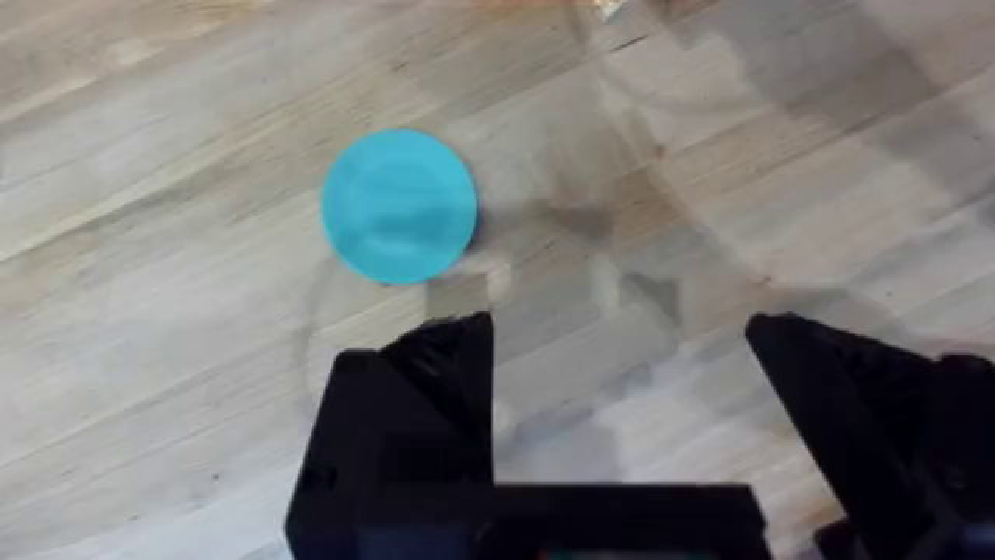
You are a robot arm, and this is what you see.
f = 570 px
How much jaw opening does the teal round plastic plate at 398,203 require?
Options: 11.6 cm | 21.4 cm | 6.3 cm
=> 11.6 cm
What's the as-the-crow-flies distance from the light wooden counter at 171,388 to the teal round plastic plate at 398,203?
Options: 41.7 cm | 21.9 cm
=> 21.9 cm
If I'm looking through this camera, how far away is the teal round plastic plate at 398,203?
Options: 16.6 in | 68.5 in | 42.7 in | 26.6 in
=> 16.6 in
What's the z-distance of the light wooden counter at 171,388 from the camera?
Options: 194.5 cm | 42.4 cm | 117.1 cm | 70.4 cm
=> 42.4 cm
